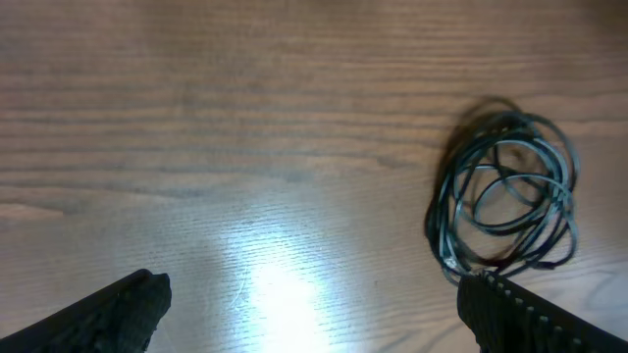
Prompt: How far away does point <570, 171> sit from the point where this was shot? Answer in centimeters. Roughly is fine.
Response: 34 centimeters or so.

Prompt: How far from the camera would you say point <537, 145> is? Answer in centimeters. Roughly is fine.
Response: Estimated at 29 centimeters.

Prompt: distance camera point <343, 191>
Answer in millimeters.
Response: Around 275 millimeters.

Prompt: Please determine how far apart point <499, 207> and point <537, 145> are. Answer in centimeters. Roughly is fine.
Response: That's roughly 7 centimeters.

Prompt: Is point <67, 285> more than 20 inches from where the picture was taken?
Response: nope

